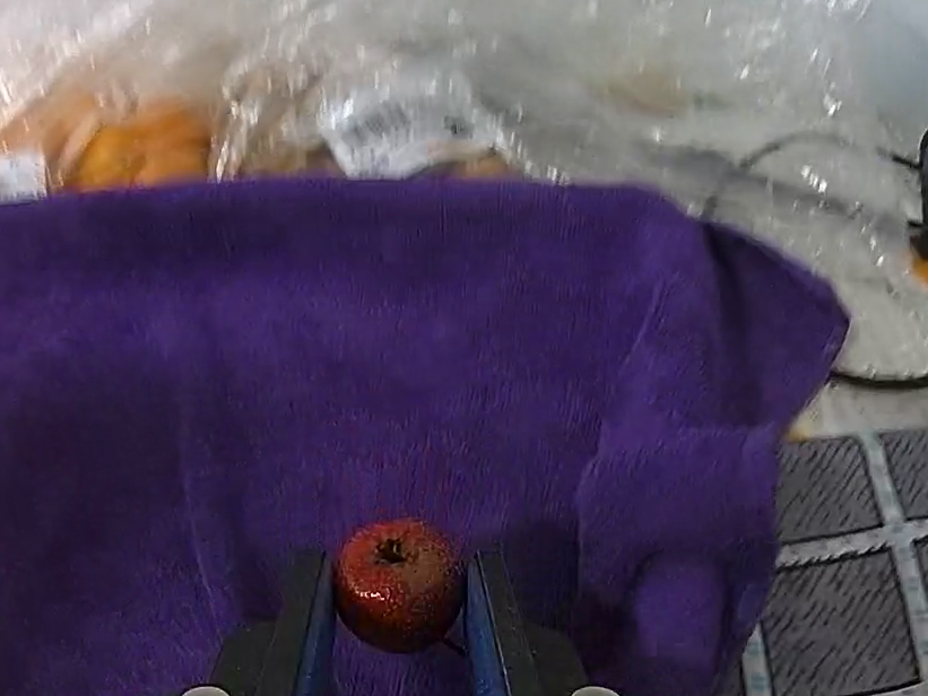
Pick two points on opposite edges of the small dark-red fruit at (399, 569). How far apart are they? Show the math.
Physical span ≈ 2.3 cm
Edges: (399, 519), (399, 654)
Span in the image = 654 - 519 = 135 px
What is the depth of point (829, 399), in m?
0.164
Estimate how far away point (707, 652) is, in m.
0.099
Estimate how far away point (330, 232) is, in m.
0.204
